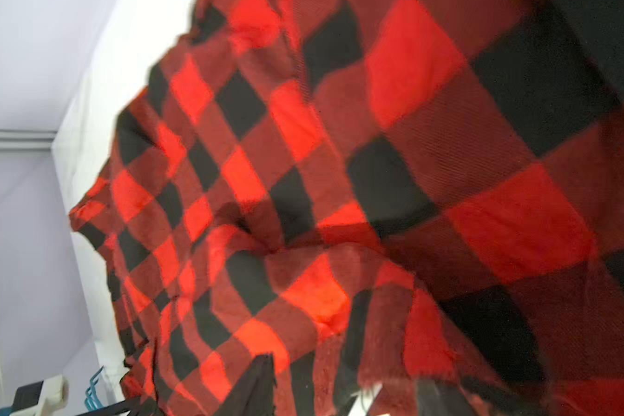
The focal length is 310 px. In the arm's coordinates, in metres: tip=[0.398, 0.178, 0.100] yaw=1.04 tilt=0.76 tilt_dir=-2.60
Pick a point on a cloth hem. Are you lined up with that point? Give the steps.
Cloth hem: at (384, 260)
Where the gripper would land if lowered straight down: (433, 285)
Error right in the picture: about -0.019 m
Error up in the picture: about 0.012 m
Picture right, in the arm's axes = (cos(yaw), sin(yaw)) = (cos(1.04), sin(1.04)) = (0.506, 0.862)
Picture up, in the arm's axes = (-sin(yaw), cos(yaw)) = (-0.862, 0.506)
Move = error right * picture right + error up * picture up = -0.019 * (0.506, 0.862) + 0.012 * (-0.862, 0.506) = (-0.020, -0.010) m
Target = tip + move = (0.398, 0.178) + (-0.020, -0.010) = (0.378, 0.168) m
Length of the move = sqrt((-0.020)^2 + (-0.010)^2) = 0.022 m
Lined up (within 0.02 m)? 0.022 >= 0.02, so no
